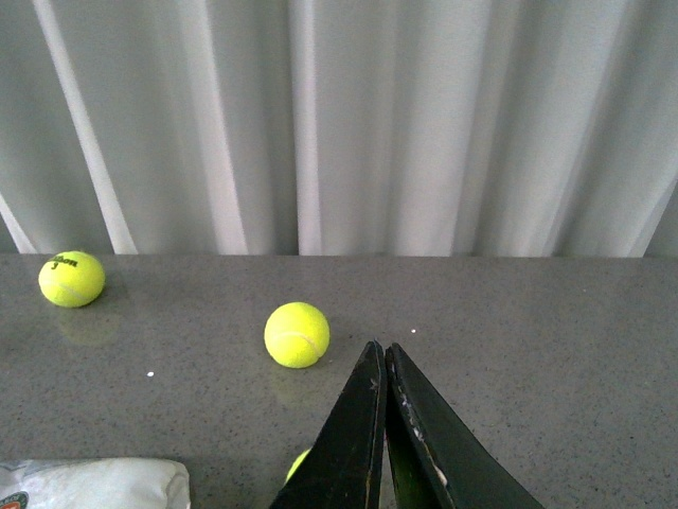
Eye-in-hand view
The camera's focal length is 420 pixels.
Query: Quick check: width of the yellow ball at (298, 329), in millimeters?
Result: roughly 65 millimeters
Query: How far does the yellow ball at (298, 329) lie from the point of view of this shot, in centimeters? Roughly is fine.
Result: roughly 42 centimeters
